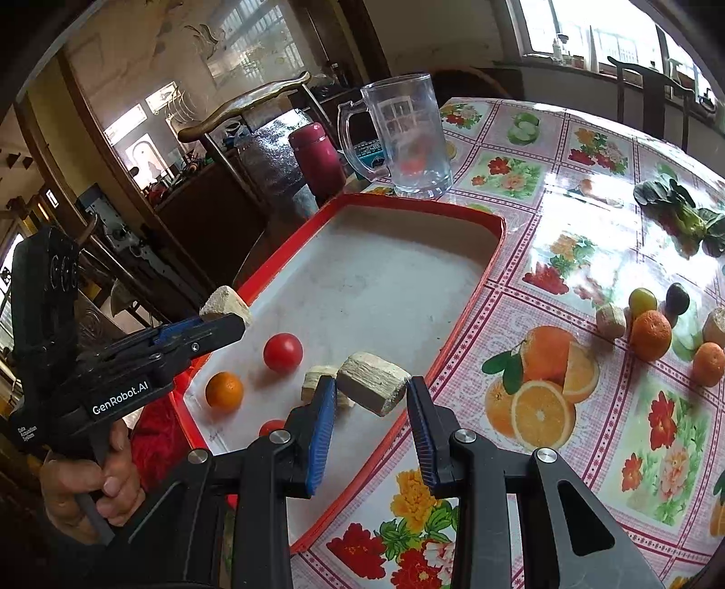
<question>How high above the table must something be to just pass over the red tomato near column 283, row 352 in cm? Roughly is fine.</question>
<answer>Its top is 3 cm up.</answer>
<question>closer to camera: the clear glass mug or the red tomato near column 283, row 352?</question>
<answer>The red tomato is closer.</answer>
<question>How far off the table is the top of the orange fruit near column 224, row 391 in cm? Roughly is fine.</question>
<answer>It reaches 3 cm.</answer>
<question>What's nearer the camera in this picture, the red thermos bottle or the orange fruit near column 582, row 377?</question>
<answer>The closer one is the orange fruit.</answer>
